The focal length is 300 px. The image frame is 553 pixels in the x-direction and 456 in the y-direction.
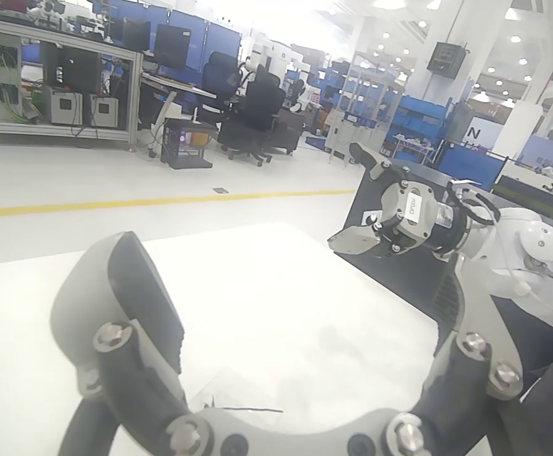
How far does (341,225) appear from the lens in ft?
9.643

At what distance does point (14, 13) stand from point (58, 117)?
0.808 meters

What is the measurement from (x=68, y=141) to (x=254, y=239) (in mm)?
3112

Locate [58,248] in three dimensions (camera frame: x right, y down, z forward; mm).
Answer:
(-1132, 109, 1613)

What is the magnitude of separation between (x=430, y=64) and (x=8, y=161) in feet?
23.528

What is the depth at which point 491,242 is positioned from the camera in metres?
0.308

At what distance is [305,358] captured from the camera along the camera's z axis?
18.45 inches

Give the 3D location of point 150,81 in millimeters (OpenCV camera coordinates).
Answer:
(-1203, -1408, 2991)

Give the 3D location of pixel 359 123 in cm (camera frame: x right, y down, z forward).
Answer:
(167.6, -210.9, 599.5)

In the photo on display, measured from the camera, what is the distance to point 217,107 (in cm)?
439.9

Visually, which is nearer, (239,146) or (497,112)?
(239,146)

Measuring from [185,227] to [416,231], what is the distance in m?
1.980

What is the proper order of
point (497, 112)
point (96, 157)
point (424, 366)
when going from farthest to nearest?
point (497, 112), point (96, 157), point (424, 366)

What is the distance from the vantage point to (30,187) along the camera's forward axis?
2.105 m

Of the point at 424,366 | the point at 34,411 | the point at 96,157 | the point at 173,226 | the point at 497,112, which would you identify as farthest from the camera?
the point at 497,112

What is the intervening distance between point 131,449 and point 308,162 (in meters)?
5.046

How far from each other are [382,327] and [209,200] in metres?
2.275

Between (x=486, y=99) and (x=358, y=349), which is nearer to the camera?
(x=358, y=349)

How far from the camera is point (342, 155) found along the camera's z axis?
6.406 meters

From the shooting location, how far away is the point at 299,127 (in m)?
5.138

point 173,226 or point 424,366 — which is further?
point 173,226

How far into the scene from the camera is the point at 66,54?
2.806m

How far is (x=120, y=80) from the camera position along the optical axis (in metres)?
3.056
